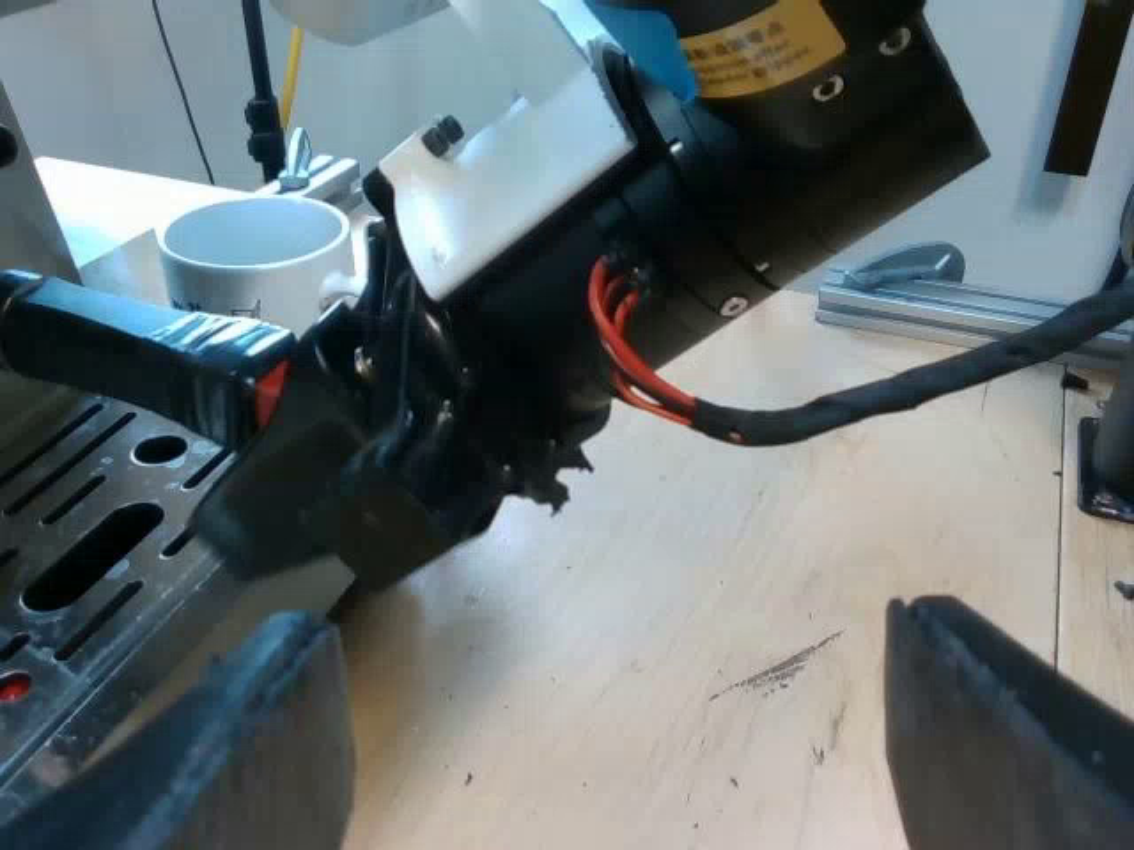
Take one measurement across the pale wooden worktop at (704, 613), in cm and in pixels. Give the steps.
Physical span ≈ 27.5 cm
Endpoints: (342, 622), (1054, 605)
Apparent span = sqrt((1054 - 342)^2 + (622 - 605)^2) = 712 px
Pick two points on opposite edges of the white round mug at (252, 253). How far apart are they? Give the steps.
Physical span ≈ 8.4 cm
Endpoints: (162, 233), (354, 277)
Apparent span = sqrt((354 - 162)^2 + (277 - 233)^2) = 197 px
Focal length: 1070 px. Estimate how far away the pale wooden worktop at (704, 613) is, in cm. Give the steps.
Depth = focal length * physical span / apparent span = 1070 * 27.5 / 712 = 41.3 cm
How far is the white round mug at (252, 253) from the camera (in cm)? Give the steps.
Depth = focal length * physical span / apparent span = 1070 * 8.4 / 197 = 45.6 cm
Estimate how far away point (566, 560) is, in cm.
43.7
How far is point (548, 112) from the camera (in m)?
0.204
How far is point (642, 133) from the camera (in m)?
0.199
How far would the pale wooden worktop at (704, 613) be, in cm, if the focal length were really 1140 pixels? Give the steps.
Depth = focal length * physical span / apparent span = 1140 * 27.5 / 712 = 44.0 cm
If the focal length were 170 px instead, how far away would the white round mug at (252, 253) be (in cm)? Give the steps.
Depth = focal length * physical span / apparent span = 170 * 8.4 / 197 = 7.2 cm
